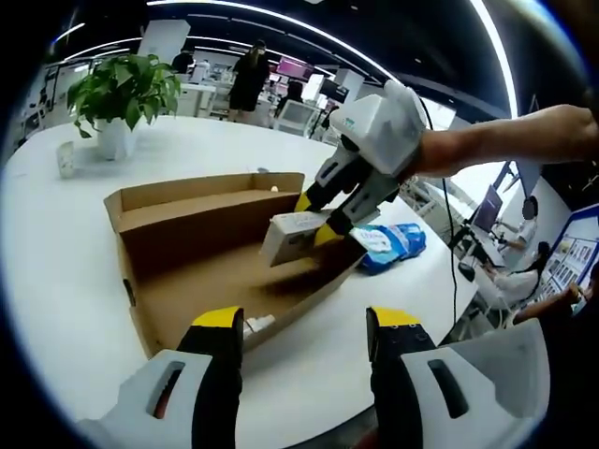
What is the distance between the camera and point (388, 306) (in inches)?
12.75

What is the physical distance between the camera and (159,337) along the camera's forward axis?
5.84 inches

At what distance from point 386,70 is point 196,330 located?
5.83m

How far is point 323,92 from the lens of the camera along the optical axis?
3199 mm

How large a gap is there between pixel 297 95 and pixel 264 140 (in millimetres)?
2104

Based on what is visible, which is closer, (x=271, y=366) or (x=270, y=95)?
(x=271, y=366)

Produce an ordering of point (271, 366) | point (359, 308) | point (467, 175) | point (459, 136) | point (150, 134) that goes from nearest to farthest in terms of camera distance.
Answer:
1. point (459, 136)
2. point (271, 366)
3. point (359, 308)
4. point (150, 134)
5. point (467, 175)

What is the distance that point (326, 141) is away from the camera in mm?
3092

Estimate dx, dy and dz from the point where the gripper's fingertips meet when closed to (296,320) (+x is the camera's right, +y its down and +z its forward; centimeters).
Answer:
(-1.2, 8.2, 12.1)

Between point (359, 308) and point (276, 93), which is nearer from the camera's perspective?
point (359, 308)

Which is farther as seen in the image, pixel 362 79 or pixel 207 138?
pixel 362 79

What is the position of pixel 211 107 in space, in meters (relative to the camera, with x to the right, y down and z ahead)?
(-1.451, -1.749, 2.361)

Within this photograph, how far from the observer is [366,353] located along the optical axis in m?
0.24

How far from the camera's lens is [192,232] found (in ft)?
0.72

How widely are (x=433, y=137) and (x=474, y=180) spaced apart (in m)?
4.98

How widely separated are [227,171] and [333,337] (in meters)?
0.46

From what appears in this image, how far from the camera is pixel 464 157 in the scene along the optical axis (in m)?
0.15

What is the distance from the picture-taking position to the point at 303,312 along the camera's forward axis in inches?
9.84

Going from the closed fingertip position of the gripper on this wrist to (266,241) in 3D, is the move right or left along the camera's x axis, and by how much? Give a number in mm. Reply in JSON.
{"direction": "left", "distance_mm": 43}

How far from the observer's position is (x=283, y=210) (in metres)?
0.33

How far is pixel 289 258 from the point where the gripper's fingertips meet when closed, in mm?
113

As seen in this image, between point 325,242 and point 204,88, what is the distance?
10.976ft

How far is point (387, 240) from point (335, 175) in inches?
11.11

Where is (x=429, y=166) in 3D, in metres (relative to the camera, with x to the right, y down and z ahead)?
(0.129, -0.059, 0.174)

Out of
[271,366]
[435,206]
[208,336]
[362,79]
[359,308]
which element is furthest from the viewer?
[362,79]

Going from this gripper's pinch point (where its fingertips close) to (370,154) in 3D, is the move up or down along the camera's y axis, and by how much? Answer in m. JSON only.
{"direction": "up", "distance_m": 0.107}

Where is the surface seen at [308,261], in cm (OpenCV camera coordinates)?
(0.2, 6.7, 33.9)
